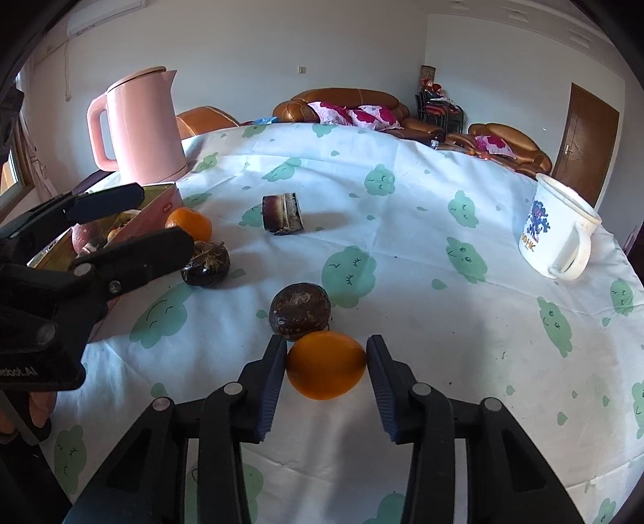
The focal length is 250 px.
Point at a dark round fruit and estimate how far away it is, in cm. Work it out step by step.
Pixel: (300, 308)
Edges: (268, 321), (329, 299)
Span in pixels = sqrt((329 - 268)^2 + (321 - 299)^2) = 65 px
Actual span ≈ 3.9 cm
Distance = focal length * actual span / span in pixels = 250 * 3.9 / 65 = 15.0 cm
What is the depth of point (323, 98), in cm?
220.8
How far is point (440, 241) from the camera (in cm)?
23.1
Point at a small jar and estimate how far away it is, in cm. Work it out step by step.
Pixel: (282, 214)
Edges: (262, 217), (300, 211)
Span in pixels = sqrt((300 - 262)^2 + (217 - 211)^2) = 38 px
Actual span ≈ 3.6 cm
Distance = focal length * actual span / span in pixels = 250 * 3.6 / 38 = 23.7 cm
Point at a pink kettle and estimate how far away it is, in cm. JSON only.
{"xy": [141, 125], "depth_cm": 26.2}
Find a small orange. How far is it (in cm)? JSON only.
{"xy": [326, 371], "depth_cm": 10.4}
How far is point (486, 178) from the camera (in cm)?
27.9
